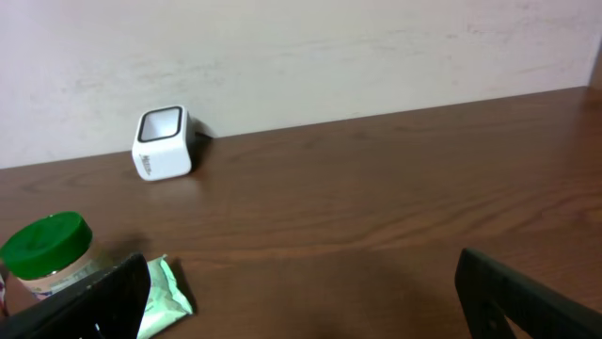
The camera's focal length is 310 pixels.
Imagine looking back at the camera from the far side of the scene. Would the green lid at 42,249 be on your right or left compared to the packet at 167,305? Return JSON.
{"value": "right"}
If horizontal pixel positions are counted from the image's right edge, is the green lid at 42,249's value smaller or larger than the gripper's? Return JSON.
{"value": "larger"}
